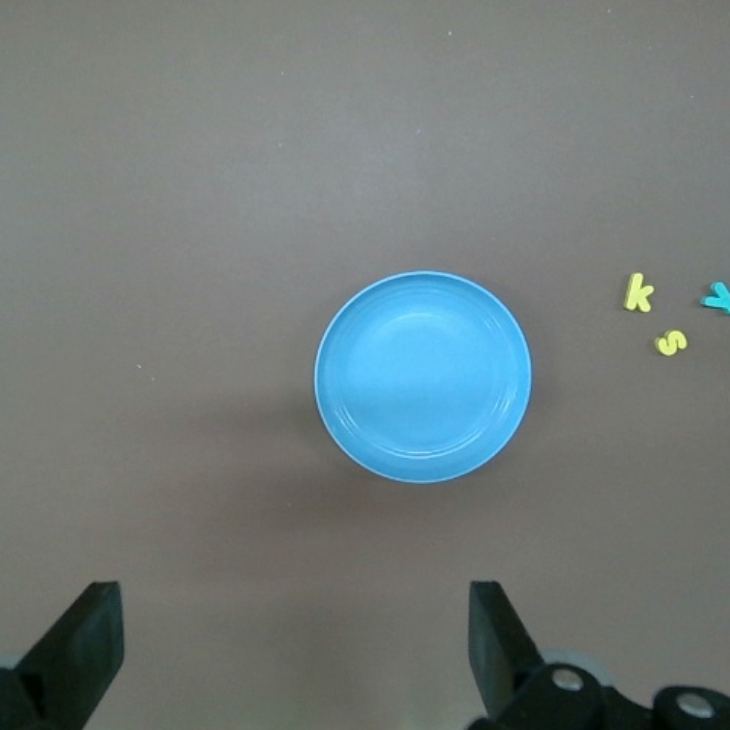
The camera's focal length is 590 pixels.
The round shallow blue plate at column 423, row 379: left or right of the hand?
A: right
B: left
A
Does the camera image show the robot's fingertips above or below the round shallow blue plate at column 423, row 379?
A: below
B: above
A
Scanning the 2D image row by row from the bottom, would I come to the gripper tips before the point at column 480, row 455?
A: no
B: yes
B
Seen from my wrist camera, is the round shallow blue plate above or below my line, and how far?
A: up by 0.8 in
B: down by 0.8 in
A
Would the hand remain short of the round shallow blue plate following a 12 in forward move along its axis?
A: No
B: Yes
B
